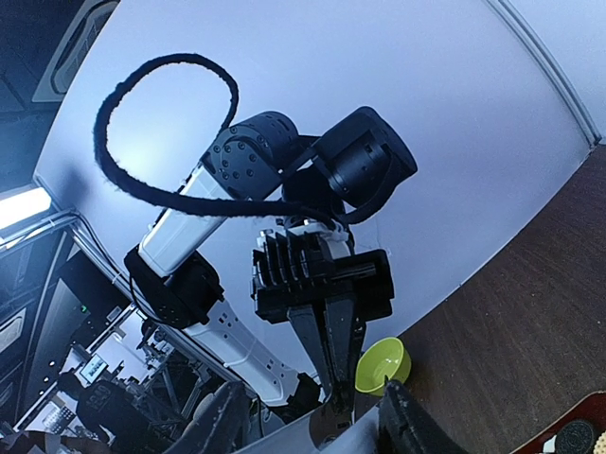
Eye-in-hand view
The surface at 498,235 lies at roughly 0.585 m from the camera.
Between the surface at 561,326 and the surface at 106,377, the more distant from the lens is the surface at 106,377.
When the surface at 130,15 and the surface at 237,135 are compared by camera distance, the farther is the surface at 130,15.
